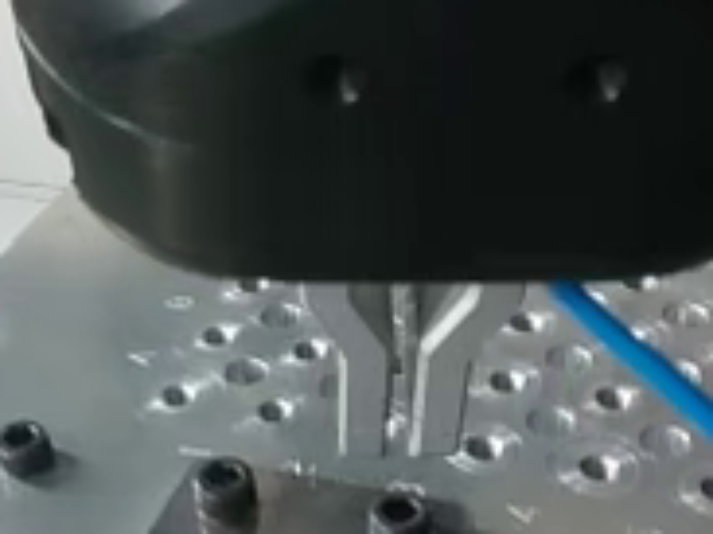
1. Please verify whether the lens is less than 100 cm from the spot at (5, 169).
no
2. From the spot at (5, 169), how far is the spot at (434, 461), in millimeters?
approx. 1587 mm
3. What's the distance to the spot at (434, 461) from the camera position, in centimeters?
approx. 21 cm
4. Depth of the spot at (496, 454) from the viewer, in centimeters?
approx. 21 cm
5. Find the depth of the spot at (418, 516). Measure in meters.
approx. 0.18 m
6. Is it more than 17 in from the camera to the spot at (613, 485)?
no
